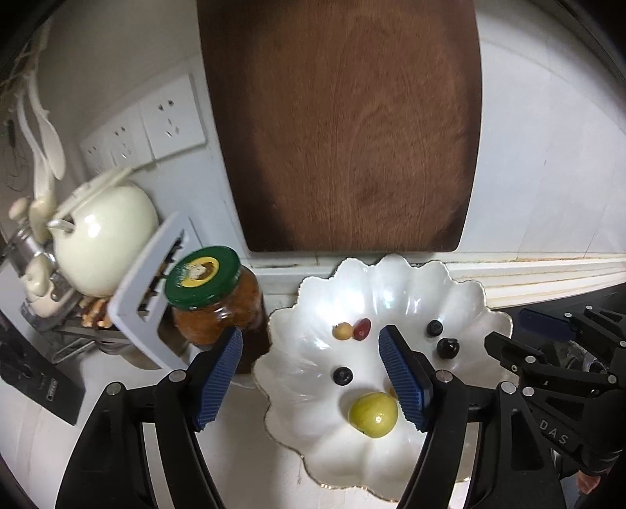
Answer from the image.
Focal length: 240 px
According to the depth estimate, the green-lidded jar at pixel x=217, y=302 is 20.2 cm from the camera.
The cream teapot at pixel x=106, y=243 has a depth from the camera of 18.8 cm.
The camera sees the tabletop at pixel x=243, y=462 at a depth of 19.3 cm.
